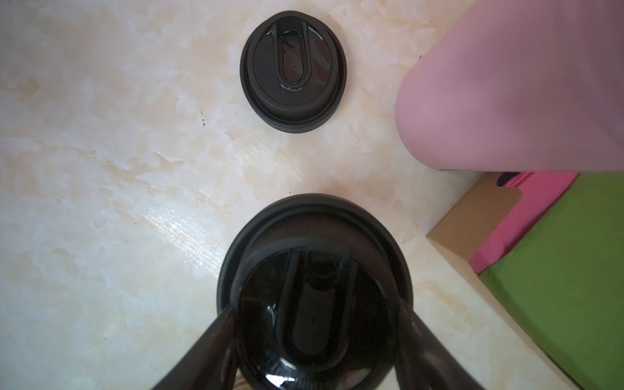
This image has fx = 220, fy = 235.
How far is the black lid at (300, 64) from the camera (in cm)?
16.8
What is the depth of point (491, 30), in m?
0.099
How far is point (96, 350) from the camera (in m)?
0.211
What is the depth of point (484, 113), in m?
0.113
